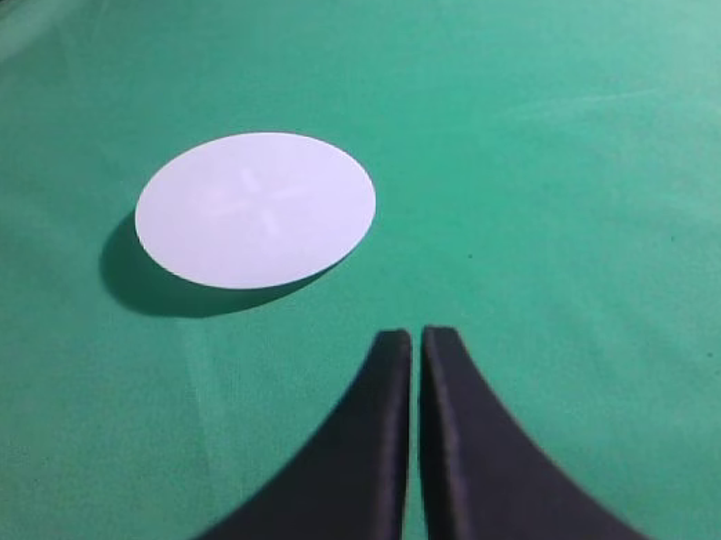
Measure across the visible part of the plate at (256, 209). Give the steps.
Physical size ~ 11.8 cm
Opposite edges: (136, 211), (375, 211)
Size in pixels = 375 - 136 = 239 px
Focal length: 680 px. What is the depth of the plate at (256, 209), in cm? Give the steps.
Distance = focal length * physical size / size in pixels = 680 * 11.8 / 239 = 33.6 cm
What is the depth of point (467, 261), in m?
0.31
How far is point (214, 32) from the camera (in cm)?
52.0
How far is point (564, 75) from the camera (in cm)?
42.2
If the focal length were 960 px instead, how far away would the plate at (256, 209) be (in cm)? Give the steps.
Distance = focal length * physical size / size in pixels = 960 * 11.8 / 239 = 47.4 cm
